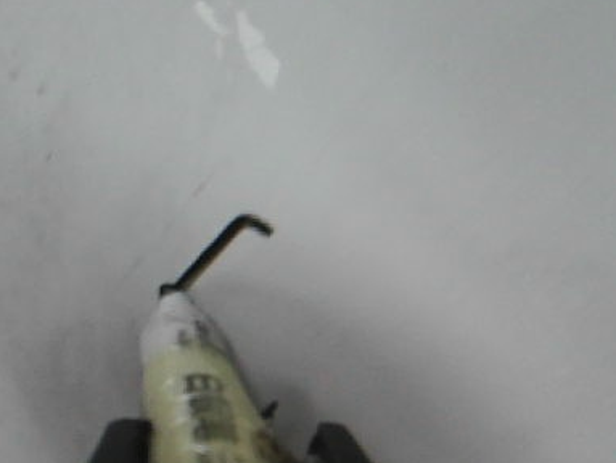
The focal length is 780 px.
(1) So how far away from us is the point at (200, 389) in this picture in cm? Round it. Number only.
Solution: 10
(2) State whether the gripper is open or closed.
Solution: At least partly open, with its tips apart.
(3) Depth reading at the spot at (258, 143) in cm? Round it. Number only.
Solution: 16
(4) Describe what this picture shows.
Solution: A pale yellow and white tapered object with dark lettering sits between dark gripper tips at the bottom, with a thin black bent rod by its tip on a plain light grey surface.
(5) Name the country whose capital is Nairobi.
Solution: Nairobi is the capital of Kenya.
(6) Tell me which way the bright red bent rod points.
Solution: The bent rod is black, not red; it points up and to the right.
